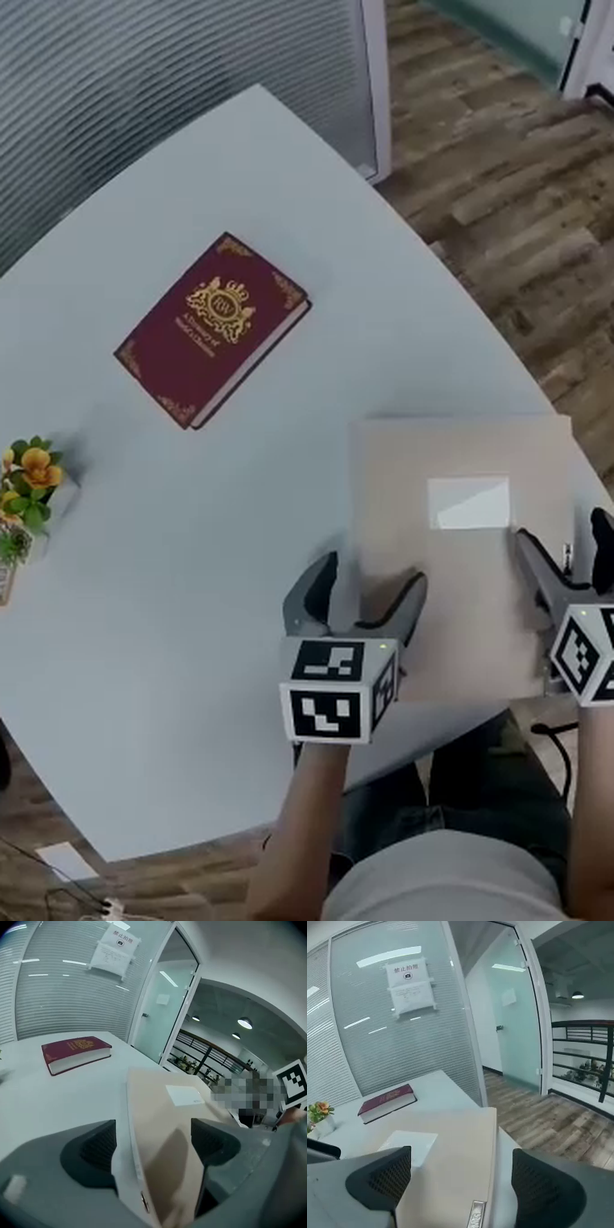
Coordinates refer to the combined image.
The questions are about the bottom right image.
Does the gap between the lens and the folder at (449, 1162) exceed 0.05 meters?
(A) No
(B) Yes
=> B
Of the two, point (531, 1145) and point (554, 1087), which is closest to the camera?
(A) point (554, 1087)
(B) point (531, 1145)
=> B
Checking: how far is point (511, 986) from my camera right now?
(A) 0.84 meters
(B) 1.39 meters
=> B
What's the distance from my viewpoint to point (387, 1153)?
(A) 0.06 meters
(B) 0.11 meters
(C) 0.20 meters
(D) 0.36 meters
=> A
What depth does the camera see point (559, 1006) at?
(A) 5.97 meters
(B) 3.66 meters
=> B
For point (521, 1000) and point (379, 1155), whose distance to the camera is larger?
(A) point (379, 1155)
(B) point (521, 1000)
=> B
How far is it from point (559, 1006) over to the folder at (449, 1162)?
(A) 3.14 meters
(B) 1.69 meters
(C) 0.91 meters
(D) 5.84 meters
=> D
